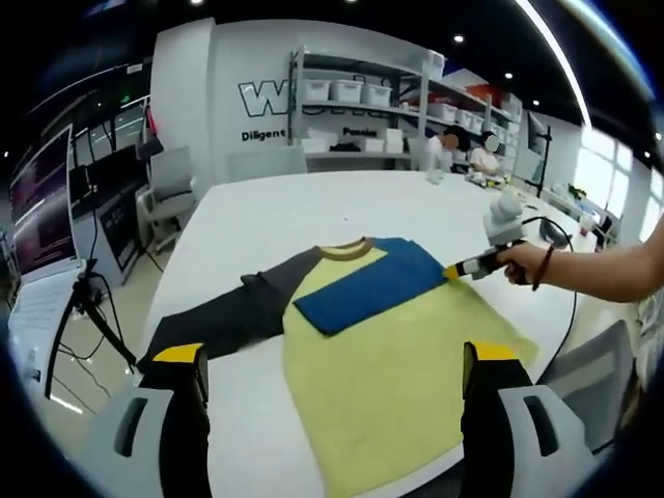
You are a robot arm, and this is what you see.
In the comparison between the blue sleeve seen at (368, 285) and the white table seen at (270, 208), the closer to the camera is the blue sleeve.
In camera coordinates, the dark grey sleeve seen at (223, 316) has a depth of 30.4 cm.
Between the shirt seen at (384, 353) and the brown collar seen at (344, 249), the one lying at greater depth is the brown collar.
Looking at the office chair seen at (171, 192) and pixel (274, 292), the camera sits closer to pixel (274, 292).
